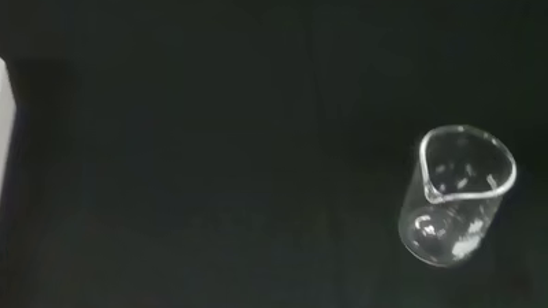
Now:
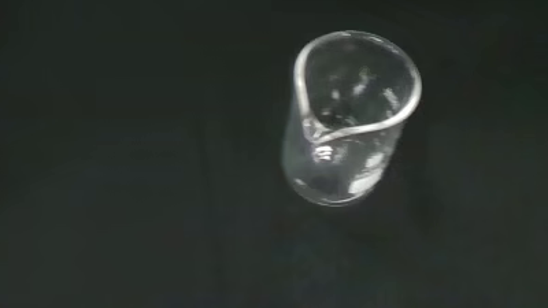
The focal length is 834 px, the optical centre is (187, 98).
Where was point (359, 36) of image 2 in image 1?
[471, 131]
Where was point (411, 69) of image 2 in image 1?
[509, 156]
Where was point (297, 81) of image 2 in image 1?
[420, 159]
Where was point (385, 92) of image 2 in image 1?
[486, 178]
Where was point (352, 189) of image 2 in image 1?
[455, 250]
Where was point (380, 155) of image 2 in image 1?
[480, 223]
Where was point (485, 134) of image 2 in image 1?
out of view
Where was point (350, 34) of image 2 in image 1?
[463, 129]
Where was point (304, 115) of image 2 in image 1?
[425, 183]
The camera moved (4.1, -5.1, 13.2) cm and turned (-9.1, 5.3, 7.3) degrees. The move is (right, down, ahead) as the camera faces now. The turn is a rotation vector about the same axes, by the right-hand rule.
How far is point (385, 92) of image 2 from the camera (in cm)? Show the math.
Match in image 1: (486, 178)
Lens distortion: small
Corrected for the turn = (486, 178) rotated by (9.1, -5.3, -7.3) degrees = (401, 12)
Disparity in y = 12 - 92 = -80 px
Pixels from centre = 12 - 98 = -86 px
Depth = (focal length × move down - pixels from centre × move ahead) / disparity = (834 × (-5.1) - (-86) × 13.2) / (-80) = (-4253.4 - (-1135.2)) / (-80) = -3118.2 / (-80) = 39.0 cm
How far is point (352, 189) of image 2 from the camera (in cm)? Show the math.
Match in image 1: (455, 250)
Lens distortion: small
Corrected for the turn = (455, 250) rotated by (9.1, -5.3, -7.3) degrees = (377, 85)
Disparity in y = 85 - 189 = -104 px
Pixels from centre = 85 - 98 = -13 px
Depth = (focal length × move down - pixels from centre × move ahead) / disparity = (834 × (-5.1) - (-13) × 13.2) / (-104) = (-4253.4 - (-171.6)) / (-104) = -4081.8 / (-104) = 39.2 cm
